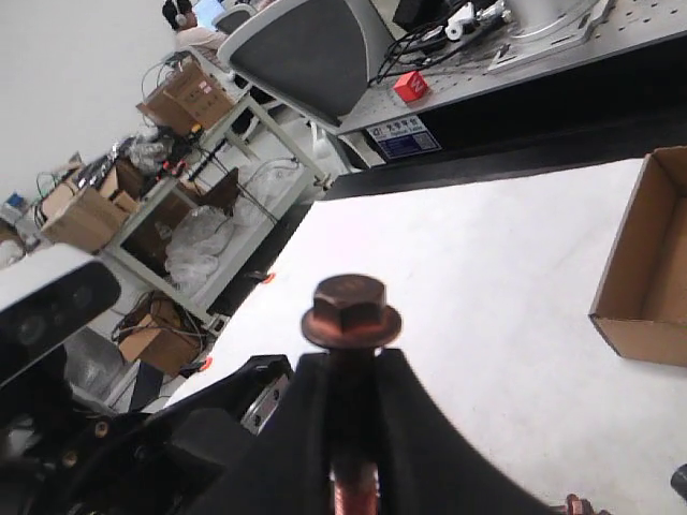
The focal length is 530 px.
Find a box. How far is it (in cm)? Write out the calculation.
Position in the image: (628, 308)
Opposite edges: (638, 179), (638, 358)
Size in the image = 358 − 179 = 179 px
Real size ≈ 12.9 cm
Distance = focal length × real size ÷ size in the image = 530 × 12.9 ÷ 179 = 38.2 cm
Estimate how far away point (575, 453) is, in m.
0.34
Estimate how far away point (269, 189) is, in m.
2.80
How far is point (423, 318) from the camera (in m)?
0.53
